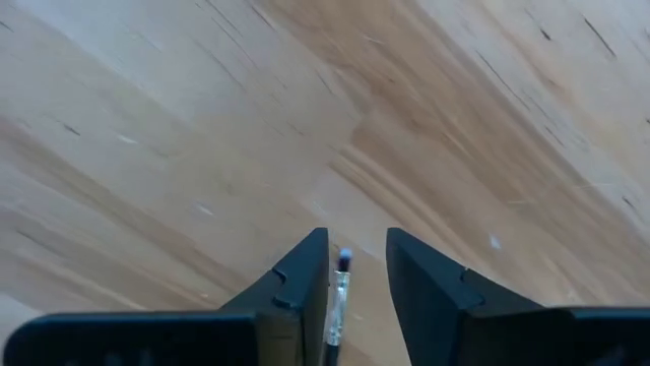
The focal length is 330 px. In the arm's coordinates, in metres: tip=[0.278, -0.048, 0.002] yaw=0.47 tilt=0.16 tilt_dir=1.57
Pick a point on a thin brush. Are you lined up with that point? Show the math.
Thin brush: at (340, 290)
Spot straight below the gripper: (356, 224)
Offset right in the picture ≈ -0.006 m
Offset up in the picture ≈ -0.027 m
Picture right, in the arm's axes = (cos(yaw), sin(yaw)) = (cos(0.47), sin(0.47)) = (0.892, 0.453)
Picture up, in the arm's axes = (-sin(yaw), cos(yaw)) = (-0.453, 0.892)
Move = offset right × picture right + offset up × picture up = -0.006 × (0.892, 0.453) + (-0.027) × (-0.453, 0.892) = (0.007, -0.027) m
New position = tip + move = (0.278, -0.048) + (0.007, -0.027) = (0.285, -0.075) m
Distance to move = √(0.007² + (-0.027)²) = 0.028 m
Lined up (within 0.02 m)? 0.028 ≥ 0.02, so no
